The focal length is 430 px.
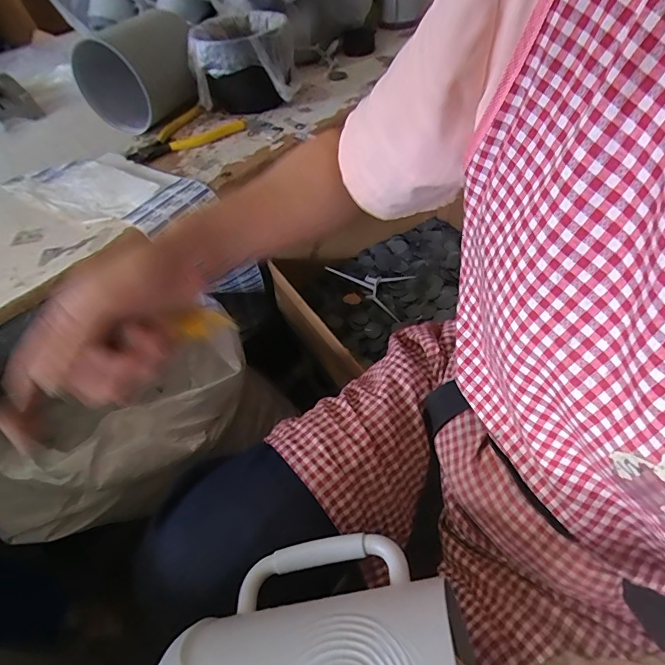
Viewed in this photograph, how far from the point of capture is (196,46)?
24.98 inches

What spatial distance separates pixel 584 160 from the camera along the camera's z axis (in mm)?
194

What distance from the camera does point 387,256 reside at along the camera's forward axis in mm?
868

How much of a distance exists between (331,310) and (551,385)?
55.2cm

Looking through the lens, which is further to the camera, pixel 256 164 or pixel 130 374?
pixel 256 164

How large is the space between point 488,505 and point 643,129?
276 millimetres

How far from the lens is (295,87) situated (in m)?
0.712

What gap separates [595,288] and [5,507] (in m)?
0.642

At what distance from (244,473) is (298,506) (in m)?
0.055

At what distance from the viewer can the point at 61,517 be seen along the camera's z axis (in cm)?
54.4

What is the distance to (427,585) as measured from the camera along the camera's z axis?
0.816 feet

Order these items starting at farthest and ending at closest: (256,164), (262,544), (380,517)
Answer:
(256,164) > (380,517) > (262,544)

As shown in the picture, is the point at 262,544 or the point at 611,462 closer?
the point at 611,462

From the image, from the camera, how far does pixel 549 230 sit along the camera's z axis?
214mm

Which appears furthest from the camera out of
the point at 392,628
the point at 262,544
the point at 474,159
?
the point at 262,544

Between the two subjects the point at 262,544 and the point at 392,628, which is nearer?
the point at 392,628

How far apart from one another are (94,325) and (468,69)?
272 millimetres

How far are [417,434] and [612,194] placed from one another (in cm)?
27.9

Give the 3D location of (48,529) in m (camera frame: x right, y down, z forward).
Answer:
(-0.355, 0.246, 0.541)

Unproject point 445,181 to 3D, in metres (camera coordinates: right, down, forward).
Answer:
(0.082, -0.110, 0.316)

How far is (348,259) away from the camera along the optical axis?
84.6 cm

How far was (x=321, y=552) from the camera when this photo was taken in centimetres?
31.6

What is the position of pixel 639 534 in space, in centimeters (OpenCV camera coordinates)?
(19.0, 12.5, 26.8)
